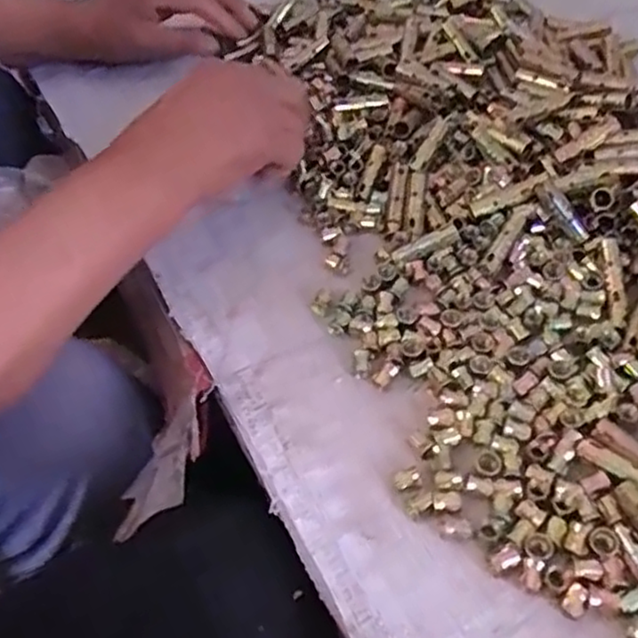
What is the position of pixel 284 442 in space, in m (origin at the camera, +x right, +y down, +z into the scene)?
(-0.017, 0.061, 0.351)

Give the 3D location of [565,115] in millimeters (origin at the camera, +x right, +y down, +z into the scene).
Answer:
(163, -135, 455)

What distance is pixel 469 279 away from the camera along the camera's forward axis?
1.317 ft

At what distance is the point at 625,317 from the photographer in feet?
1.24

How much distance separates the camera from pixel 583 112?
0.45 meters

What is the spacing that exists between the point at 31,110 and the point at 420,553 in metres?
0.48

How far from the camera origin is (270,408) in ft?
1.19

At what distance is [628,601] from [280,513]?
153 mm

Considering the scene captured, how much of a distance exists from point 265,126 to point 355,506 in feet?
0.69

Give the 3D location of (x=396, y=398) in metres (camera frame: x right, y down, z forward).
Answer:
(0.041, 0.041, 0.367)

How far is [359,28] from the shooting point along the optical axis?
570mm

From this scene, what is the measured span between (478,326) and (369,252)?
82mm

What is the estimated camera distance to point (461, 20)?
559mm

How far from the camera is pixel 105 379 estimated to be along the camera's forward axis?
0.40 metres

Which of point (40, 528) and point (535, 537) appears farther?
point (40, 528)

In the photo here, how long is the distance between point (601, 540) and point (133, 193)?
0.958 ft

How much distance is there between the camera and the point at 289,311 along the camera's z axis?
40.0cm

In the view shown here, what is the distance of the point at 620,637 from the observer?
0.29m

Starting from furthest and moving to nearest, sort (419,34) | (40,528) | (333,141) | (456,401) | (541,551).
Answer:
(419,34) > (333,141) > (40,528) > (456,401) > (541,551)

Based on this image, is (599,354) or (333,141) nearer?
(599,354)

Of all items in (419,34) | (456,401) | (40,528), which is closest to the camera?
(456,401)

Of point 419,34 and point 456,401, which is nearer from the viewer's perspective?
point 456,401

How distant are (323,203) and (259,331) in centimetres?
10.2
